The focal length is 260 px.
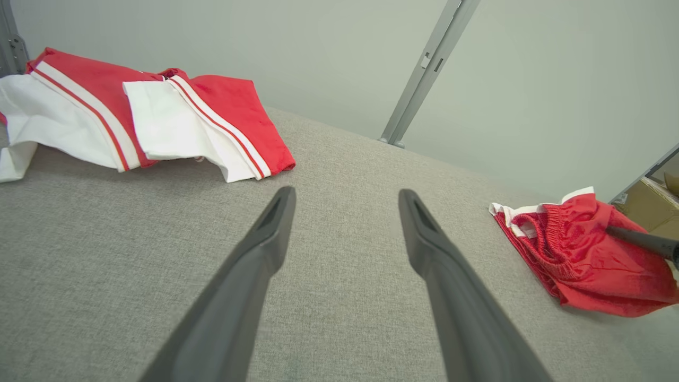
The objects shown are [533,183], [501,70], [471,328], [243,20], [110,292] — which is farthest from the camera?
[533,183]

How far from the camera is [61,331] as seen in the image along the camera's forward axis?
0.416 ft

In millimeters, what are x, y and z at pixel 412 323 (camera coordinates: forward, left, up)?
(203, -56, -96)

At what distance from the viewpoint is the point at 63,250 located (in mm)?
153

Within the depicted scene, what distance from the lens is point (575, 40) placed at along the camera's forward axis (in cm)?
63.7

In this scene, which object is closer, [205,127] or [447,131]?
[205,127]

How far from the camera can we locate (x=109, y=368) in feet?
0.410

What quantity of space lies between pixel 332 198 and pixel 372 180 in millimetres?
74

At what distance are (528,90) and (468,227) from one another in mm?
648

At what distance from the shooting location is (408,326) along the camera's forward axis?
0.201 meters

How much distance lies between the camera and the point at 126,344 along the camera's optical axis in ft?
0.440

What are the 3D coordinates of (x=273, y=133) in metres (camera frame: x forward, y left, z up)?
(0.290, 0.076, 0.077)

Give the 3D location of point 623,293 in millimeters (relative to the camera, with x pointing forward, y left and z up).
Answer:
(263, -306, -99)

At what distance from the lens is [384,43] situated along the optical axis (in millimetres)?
595

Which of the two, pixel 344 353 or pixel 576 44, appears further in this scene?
pixel 576 44

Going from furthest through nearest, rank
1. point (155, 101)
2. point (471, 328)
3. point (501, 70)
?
point (501, 70), point (155, 101), point (471, 328)

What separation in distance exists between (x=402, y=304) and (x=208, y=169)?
213 millimetres

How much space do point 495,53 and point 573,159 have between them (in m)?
0.503

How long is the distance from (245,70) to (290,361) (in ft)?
2.002

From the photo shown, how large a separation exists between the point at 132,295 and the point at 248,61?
56.5 cm

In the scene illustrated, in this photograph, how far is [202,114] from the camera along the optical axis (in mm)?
260

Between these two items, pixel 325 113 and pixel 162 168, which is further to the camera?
pixel 325 113

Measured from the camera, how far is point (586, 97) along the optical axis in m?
0.727
